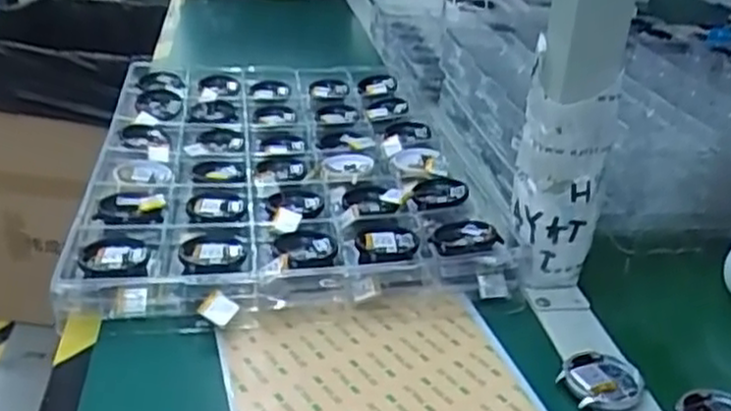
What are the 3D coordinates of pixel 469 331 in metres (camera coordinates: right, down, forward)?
(0.066, 0.080, 0.479)

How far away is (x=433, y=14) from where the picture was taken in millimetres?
1146

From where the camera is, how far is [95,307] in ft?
1.512

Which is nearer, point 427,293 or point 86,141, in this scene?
point 427,293

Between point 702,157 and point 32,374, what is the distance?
1.455 metres

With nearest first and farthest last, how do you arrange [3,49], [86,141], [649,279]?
1. [649,279]
2. [3,49]
3. [86,141]

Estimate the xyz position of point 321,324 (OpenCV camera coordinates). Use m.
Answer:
(-0.028, 0.076, 0.478)

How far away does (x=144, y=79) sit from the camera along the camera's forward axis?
0.791 metres

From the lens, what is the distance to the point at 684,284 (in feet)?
1.921

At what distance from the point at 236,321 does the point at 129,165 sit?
21.9 cm

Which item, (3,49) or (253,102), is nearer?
(253,102)

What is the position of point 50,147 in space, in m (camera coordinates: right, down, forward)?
(-0.598, -0.109, 1.441)

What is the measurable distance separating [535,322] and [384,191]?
15.9 centimetres

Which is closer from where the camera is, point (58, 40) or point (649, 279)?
point (649, 279)

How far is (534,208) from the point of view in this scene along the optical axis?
500mm

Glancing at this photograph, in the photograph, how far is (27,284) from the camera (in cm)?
161.4

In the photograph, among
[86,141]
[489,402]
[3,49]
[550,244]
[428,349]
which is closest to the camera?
[489,402]

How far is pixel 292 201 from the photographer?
58.6cm

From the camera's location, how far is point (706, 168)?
57.8 cm

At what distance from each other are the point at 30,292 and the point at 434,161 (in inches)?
50.56

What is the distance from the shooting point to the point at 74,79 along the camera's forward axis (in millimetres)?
1263

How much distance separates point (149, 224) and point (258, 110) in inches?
10.27

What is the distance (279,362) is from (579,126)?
23.1 cm
